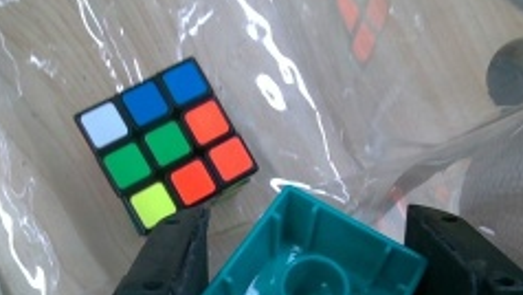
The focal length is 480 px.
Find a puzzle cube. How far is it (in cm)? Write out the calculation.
Pixel: (165, 144)
Endpoints: (109, 175), (223, 114)
Size in pixels = √((223 - 109)² + (175 - 114)²) = 129 px
Physical size ≈ 5.2 cm
Distance = focal length · physical size / size in pixels = 480 · 5.2 / 129 = 19.3 cm
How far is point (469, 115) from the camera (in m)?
0.288
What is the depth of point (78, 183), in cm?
24.1
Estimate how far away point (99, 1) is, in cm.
25.1
